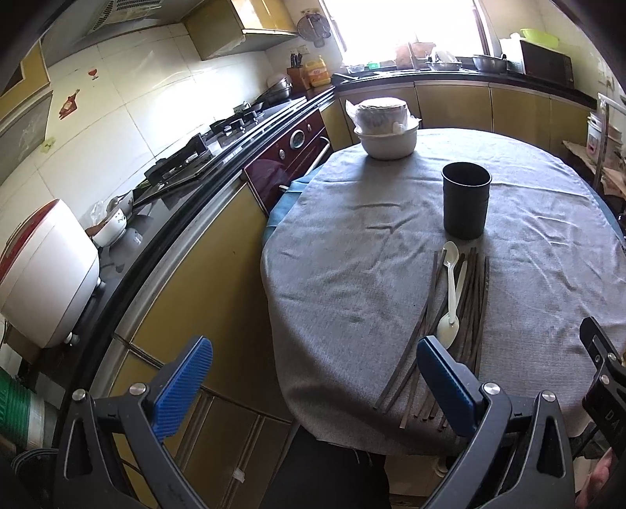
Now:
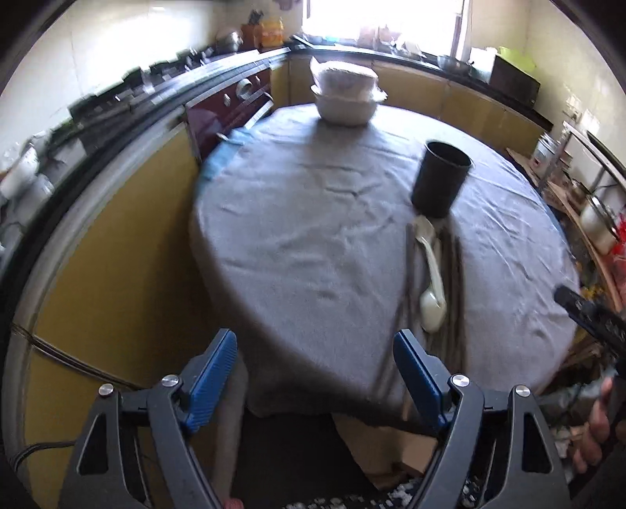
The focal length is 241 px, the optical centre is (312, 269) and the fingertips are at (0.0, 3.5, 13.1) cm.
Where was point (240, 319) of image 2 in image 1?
[288, 339]
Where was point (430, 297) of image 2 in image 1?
[445, 318]
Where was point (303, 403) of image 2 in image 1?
[333, 410]
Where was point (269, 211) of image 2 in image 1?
[319, 252]
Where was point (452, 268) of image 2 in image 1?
[474, 289]
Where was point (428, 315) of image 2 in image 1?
[442, 334]
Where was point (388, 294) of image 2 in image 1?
[409, 317]
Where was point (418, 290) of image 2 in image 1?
[437, 313]
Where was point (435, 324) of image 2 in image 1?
[447, 343]
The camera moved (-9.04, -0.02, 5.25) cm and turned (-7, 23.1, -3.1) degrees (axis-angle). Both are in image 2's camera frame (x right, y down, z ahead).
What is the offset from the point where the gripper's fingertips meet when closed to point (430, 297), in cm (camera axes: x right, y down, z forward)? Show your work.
Same point in image 1: (445, 318)
Lens distortion: significant, but it mostly cancels in the depth
Without the rotation = (445, 318) rotated by (7, -23.1, 3.1) degrees = (334, 287)
Shift in x = 334 − 430 = -96 px
Pixels from centre = 334 − 312 = 22 px
Depth = (focal length × move right − pixels from centre × move ahead) / shift = (241 × (-9.04) − 22 × 5.25) / (-96) = (-2178.64 − 115.5) / (-96) = -2294.14 / (-96) = 23.9 cm
Right of the camera ≈ 12.7 cm
Down from the camera ≈ 3.1 cm
From the fingertips = (right, down, depth) − fingertips = (12.7, 3.1, 23.9) − (0.0, 3.5, 13.1) = (12.7, -0.4, 10.8) cm
Is that point where the fingertips would close? no
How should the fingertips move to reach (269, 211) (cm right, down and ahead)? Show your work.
Same point in image 1: (319, 252)
Lens distortion: small
Without the rotation = (319, 252) rotated by (7, -23.1, 3.1) degrees = (218, 217)
Shift in x = 218 − 269 = -51 px
Pixels from centre = 218 − 312 = -94 px
Depth = (focal length × move right − pixels from centre × move ahead) / shift = (241 × (-9.04) − (-94) × 5.25) / (-51) = (-2178.64 − (-493.5)) / (-51) = -1685.14 / (-51) = 33.0 cm
Right of the camera ≈ -6.1 cm
Down from the camera ≈ -8.2 cm
From the fingertips = (right, down, depth) − fingertips = (-6.1, -8.2, 33.0) − (0.0, 3.5, 13.1) = (-6.1, -11.7, 19.9) cm
Is that point where the fingertips would close? no
